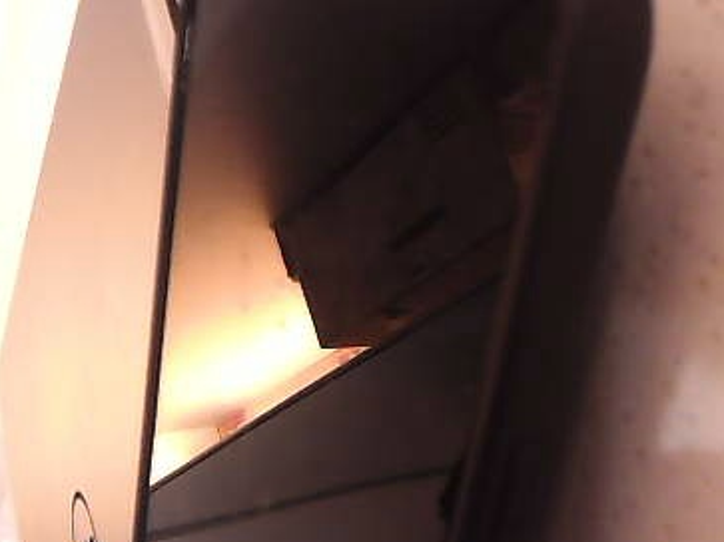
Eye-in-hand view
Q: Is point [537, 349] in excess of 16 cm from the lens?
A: No.
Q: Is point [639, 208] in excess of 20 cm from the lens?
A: No.
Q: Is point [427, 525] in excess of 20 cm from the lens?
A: No.
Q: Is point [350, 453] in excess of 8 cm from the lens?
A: Yes.
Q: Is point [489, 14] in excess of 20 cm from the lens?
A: No.
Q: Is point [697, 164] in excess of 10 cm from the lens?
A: No.
